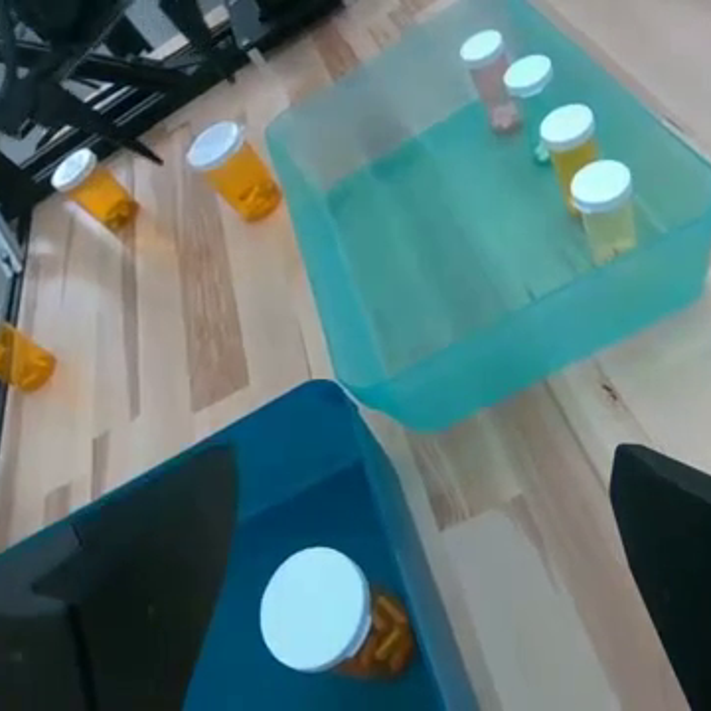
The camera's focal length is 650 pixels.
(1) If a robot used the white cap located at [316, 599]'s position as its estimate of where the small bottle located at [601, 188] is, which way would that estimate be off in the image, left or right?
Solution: left
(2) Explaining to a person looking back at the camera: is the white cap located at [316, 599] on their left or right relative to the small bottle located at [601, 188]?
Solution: right
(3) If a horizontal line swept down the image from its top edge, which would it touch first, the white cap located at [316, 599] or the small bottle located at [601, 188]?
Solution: the small bottle
